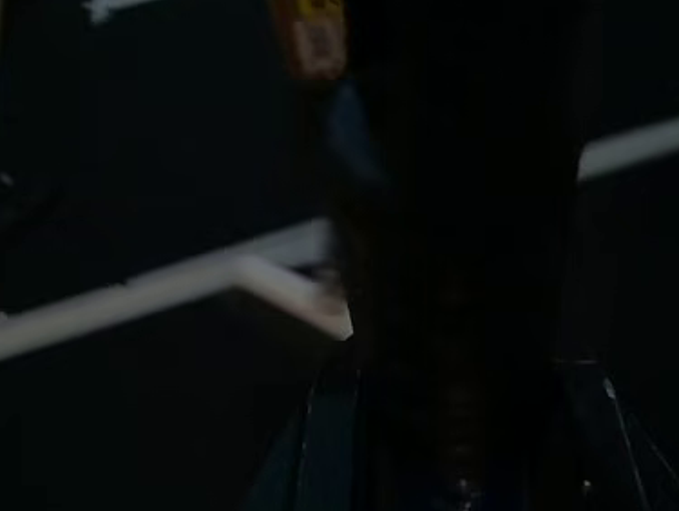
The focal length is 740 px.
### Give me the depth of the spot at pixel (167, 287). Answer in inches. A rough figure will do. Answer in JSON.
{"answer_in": 36}

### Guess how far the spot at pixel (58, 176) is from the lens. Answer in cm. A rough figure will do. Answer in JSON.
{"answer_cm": 106}

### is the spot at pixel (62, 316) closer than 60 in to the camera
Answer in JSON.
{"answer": true}

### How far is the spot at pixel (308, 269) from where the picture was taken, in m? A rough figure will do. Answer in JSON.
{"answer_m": 0.91}

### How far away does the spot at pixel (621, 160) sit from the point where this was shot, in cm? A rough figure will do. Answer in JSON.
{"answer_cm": 93}

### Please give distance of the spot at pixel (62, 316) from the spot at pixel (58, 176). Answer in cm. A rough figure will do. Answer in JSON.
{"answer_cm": 24}

